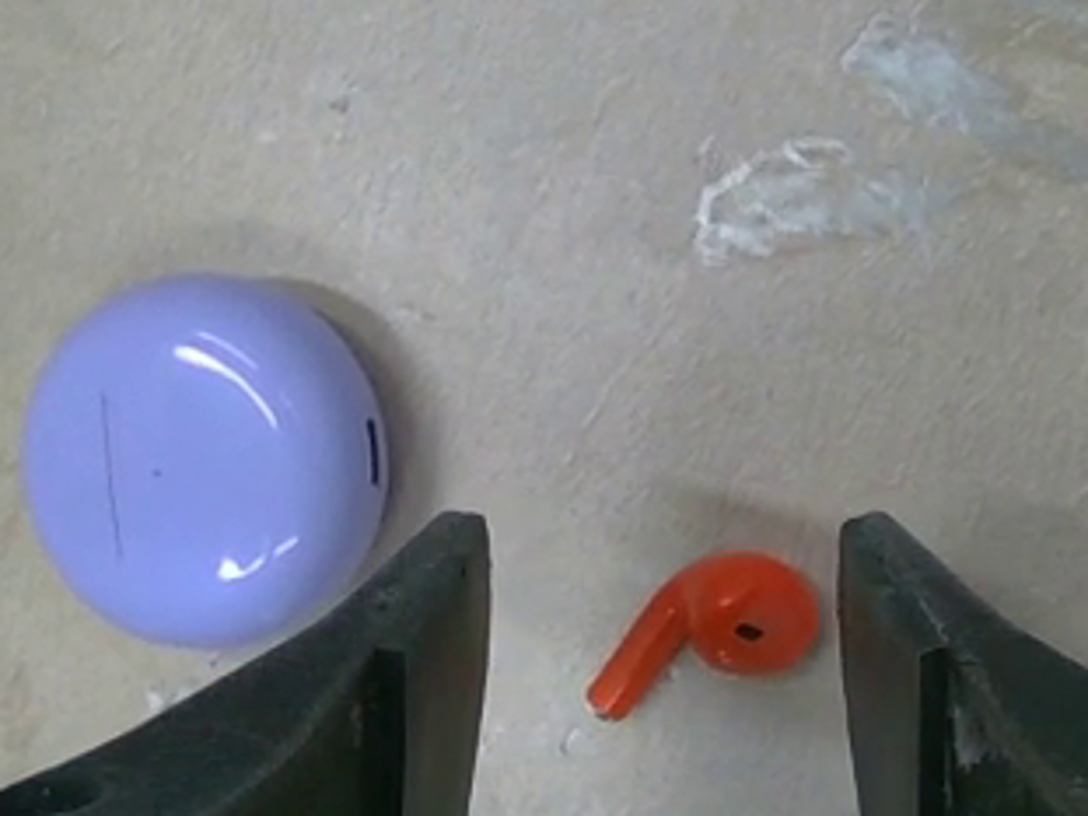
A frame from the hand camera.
> How wide must the gripper open to fit around the small round lavender disc near (x=204, y=436), in inches?
1.9
> Could you tell me how far apart the small round lavender disc near (x=204, y=436) and the tiny red earbud near (x=739, y=607) really are, in inches?
2.8
